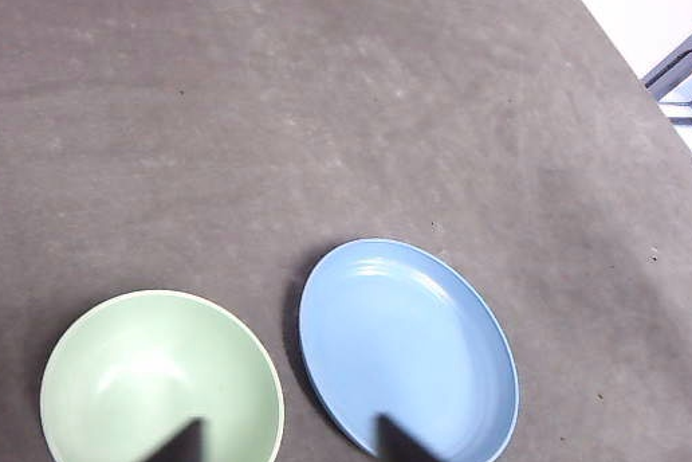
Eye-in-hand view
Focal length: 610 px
Of the blue plate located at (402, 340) and the green bowl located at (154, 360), the fingers are closer to the green bowl.
